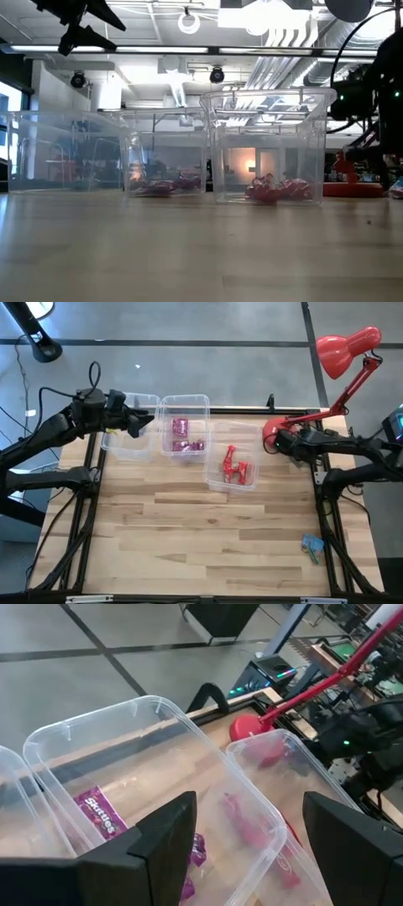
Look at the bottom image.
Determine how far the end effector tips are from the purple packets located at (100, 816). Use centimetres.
Around 34.4 cm, I'd say.

